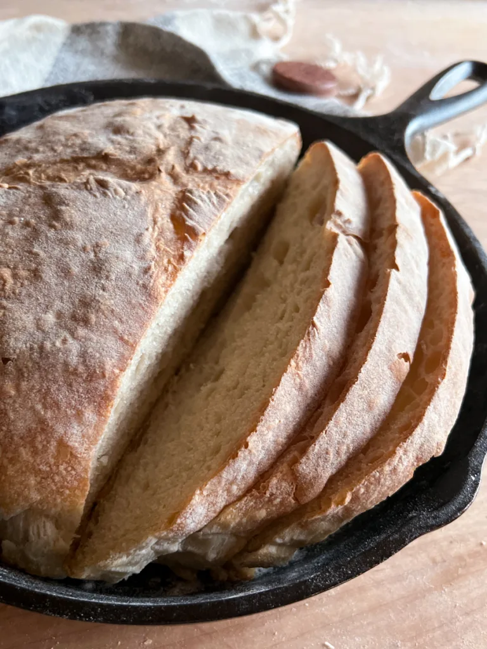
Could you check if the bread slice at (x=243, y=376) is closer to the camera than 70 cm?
Yes.
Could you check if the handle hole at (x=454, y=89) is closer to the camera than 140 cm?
Yes.
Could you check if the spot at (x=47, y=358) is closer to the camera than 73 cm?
Yes.
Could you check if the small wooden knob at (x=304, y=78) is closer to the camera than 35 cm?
No.
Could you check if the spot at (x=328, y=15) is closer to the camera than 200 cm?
Yes.
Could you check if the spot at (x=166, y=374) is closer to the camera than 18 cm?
No.
